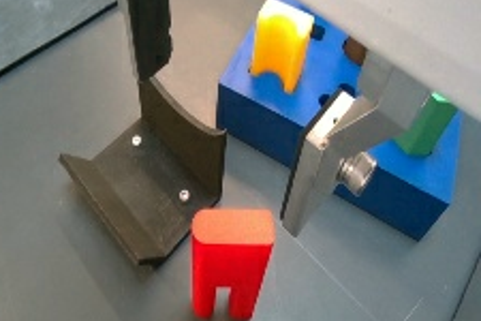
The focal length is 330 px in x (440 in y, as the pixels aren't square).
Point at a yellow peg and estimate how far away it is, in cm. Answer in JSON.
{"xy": [283, 33], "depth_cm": 32.0}
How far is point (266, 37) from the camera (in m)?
0.326
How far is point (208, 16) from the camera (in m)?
0.483
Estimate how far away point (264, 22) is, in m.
0.317
